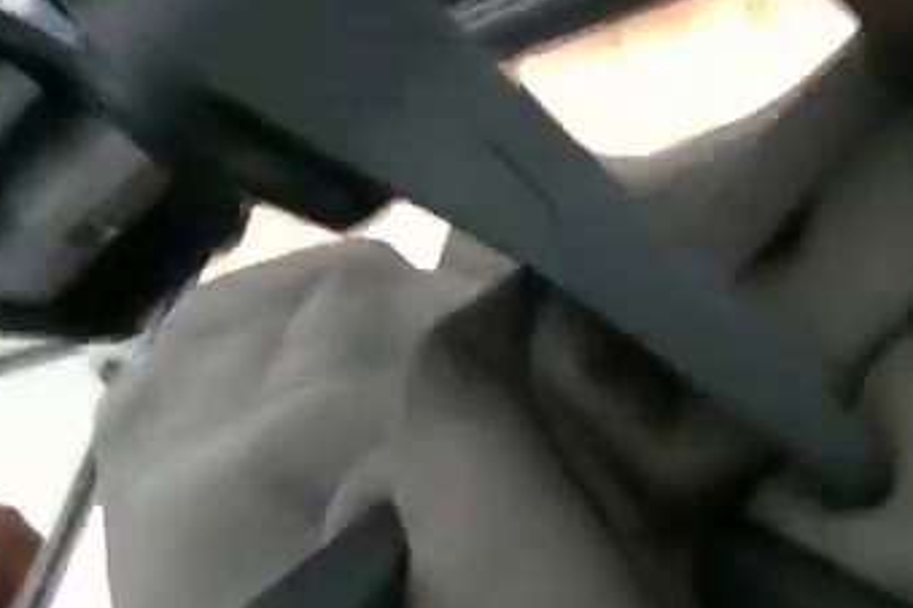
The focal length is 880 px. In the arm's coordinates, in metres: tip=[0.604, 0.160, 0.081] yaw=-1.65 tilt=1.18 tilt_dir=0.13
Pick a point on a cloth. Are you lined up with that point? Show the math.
Cloth: at (531, 550)
Where the gripper would land if it went straight down: (564, 541)
Offset right in the image ≈ 0.002 m
Offset up in the image ≈ -0.012 m
Image right, in the arm's axes = (cos(yaw), sin(yaw)) = (cos(-1.65), sin(-1.65)) = (-0.079, -0.997)
Image up, in the arm's axes = (-sin(yaw), cos(yaw)) = (0.997, -0.079)
Move = offset right · image right + offset up · image up = 0.002 · (-0.079, -0.997) + (-0.012) · (0.997, -0.079) = (-0.012, -0.001) m
New position = tip + move = (0.604, 0.160) + (-0.012, -0.001) = (0.592, 0.159) m
Distance to move = √((-0.012)² + (-0.001)²) = 0.012 m
Lined up (within 0.02 m)? 0.012 < 0.02, so yes
